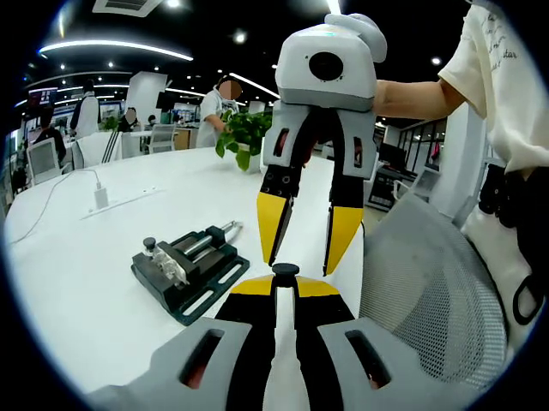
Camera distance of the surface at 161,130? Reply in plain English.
The estimated depth of the surface at 161,130 from the camera is 247.7 cm.
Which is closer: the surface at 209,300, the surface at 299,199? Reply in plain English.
The nearer to the camera, of the surface at 209,300 and the surface at 299,199, is the surface at 209,300.
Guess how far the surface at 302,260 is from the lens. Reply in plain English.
In this image, the depth of the surface at 302,260 is roughly 31.1 cm.
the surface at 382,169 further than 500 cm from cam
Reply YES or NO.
NO
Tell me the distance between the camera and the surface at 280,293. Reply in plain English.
The surface at 280,293 has a depth from the camera of 23.7 cm.
